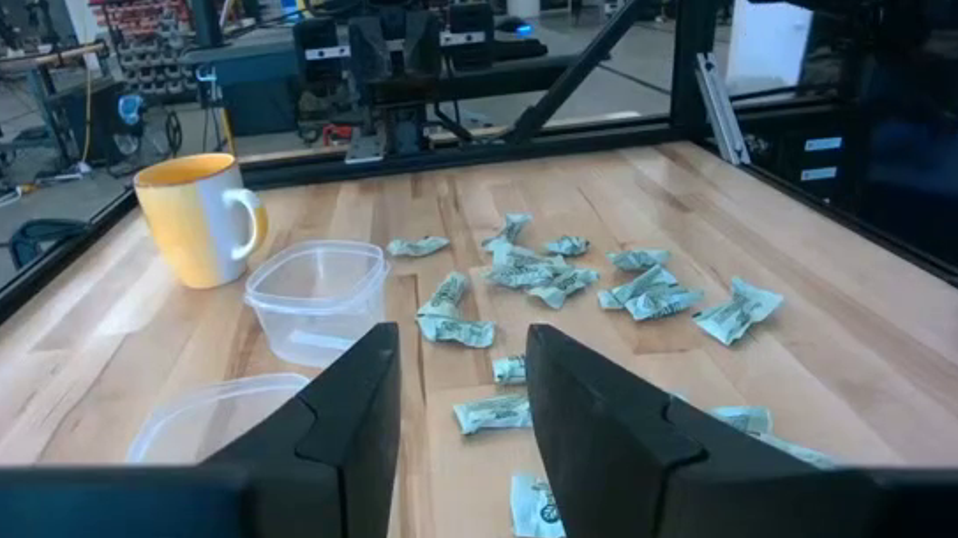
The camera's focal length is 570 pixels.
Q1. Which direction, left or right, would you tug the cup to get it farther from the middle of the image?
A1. Left.

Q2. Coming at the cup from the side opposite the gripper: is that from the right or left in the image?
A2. Left.

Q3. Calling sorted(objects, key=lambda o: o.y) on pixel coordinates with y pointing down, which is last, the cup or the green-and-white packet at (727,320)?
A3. The green-and-white packet.

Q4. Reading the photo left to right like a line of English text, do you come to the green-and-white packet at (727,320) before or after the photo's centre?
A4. After.

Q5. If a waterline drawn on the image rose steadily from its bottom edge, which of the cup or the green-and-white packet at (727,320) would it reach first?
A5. The green-and-white packet.

